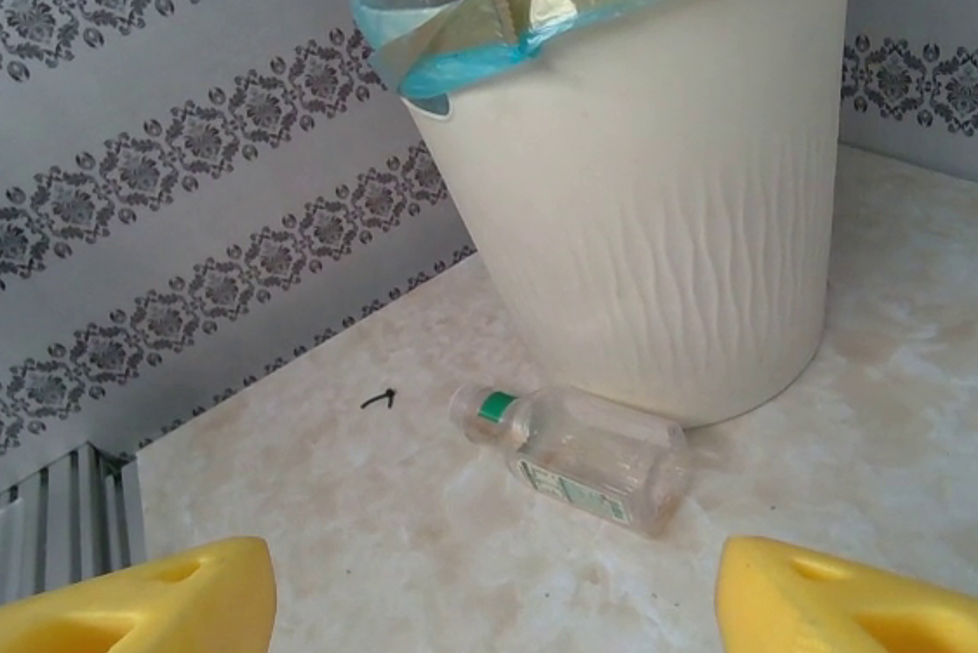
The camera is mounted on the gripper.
### What forward distance along the tool axis separates the fingertips from the green cap at (x=493, y=408)?
31.4 cm or so.

